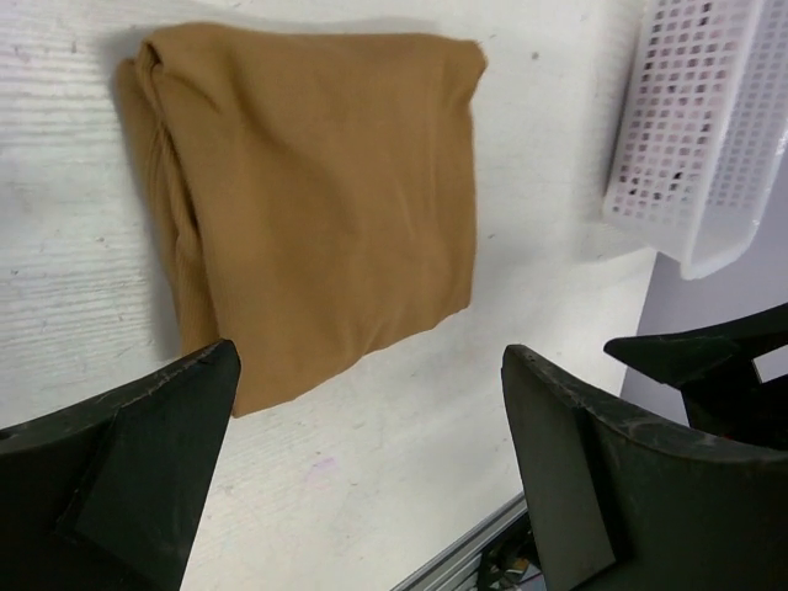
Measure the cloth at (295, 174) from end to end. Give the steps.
Physical span ≈ 17.5 cm
Opposite edges: (284, 400), (302, 35)
Apparent span = sqrt((302 - 284)^2 + (400 - 35)^2) = 365 px
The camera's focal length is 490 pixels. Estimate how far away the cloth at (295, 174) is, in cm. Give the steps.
Distance from the camera = focal length * physical span / apparent span = 490 * 17.5 / 365 = 23.5 cm
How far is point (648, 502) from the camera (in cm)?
6.6
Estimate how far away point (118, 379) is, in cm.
22.8
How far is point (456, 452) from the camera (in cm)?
46.8
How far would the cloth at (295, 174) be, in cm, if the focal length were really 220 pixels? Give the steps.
Distance from the camera = focal length * physical span / apparent span = 220 * 17.5 / 365 = 10.5 cm
